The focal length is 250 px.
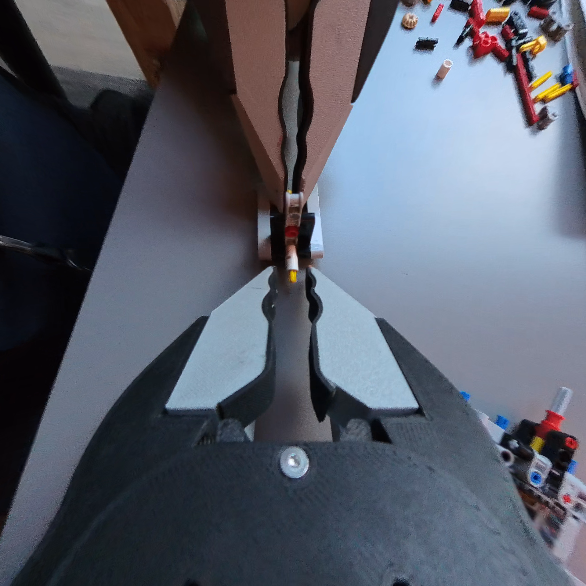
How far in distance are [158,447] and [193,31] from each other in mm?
282

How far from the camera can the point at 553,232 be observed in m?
0.174

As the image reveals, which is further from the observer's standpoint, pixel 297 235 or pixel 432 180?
pixel 432 180

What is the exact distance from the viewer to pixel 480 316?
6.31 inches

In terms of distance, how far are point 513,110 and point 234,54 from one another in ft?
0.722

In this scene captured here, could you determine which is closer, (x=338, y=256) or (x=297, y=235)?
(x=297, y=235)

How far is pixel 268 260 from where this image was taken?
0.153 m

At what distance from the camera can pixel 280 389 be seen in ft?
0.476

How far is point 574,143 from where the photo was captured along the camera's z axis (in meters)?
0.190

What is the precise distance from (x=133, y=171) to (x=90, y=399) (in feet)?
0.478

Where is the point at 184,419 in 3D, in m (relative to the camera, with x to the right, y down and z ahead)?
(-0.027, 0.031, 0.061)

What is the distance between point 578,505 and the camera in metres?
0.125

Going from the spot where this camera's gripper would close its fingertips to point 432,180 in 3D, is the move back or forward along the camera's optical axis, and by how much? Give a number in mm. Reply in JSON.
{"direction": "forward", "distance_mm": 25}

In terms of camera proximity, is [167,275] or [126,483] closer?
[126,483]

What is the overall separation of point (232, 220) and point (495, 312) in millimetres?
184

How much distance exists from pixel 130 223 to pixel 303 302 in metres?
0.124

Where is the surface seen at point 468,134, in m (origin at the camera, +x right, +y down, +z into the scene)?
(0.134, -0.121, 0.187)

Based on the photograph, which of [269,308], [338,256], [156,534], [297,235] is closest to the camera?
[156,534]

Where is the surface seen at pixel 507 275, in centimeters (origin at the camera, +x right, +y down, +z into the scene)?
(14.5, -1.2, 16.7)

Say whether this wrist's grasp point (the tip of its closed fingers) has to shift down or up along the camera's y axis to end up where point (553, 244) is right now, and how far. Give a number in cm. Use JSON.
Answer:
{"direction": "up", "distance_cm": 2.0}

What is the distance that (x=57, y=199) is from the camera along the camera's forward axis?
0.191m

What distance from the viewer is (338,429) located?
133 millimetres

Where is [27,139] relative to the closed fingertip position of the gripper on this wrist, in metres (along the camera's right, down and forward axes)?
(-0.197, -0.100, 0.030)

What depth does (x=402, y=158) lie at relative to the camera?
0.593 ft

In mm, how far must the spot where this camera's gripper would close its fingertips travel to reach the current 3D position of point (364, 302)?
51

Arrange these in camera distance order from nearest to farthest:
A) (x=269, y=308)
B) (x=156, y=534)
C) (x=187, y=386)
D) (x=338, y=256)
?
(x=156, y=534) → (x=187, y=386) → (x=269, y=308) → (x=338, y=256)

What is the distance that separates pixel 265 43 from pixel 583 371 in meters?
0.258
